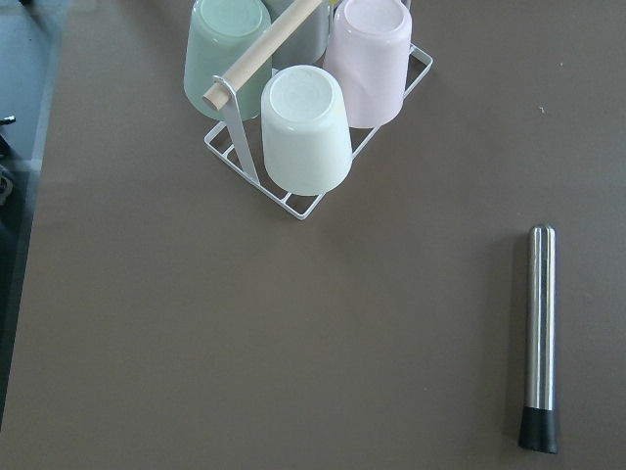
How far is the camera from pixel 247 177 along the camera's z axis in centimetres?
45.6

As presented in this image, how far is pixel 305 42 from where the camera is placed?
38.6 centimetres

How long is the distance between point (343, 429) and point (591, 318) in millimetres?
261

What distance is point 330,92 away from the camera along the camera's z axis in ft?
1.025

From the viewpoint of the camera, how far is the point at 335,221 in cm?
46.1

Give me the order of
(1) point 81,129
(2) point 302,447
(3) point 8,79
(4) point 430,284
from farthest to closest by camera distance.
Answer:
(3) point 8,79 > (1) point 81,129 > (4) point 430,284 > (2) point 302,447

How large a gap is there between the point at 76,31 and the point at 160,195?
22.3 centimetres

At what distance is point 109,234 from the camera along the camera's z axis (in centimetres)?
45.4

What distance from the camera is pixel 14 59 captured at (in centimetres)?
148.2

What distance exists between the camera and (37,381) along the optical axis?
41.9 centimetres

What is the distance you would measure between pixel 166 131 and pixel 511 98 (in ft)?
1.225

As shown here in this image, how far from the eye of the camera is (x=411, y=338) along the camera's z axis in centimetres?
43.3

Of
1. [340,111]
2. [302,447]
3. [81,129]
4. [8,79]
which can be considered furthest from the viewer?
[8,79]

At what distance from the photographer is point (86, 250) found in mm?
450

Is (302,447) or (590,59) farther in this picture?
(590,59)

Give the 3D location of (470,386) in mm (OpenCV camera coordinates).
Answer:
(146, 138, 423)

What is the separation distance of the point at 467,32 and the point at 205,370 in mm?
459

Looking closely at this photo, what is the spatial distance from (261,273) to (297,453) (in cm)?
16.7

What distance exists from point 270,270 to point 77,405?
0.214 meters

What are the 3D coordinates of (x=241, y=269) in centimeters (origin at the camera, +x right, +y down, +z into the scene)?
(-7.1, 3.2, 44.8)

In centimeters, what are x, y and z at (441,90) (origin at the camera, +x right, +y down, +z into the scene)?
(14.0, -16.1, 49.8)

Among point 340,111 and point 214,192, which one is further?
point 214,192
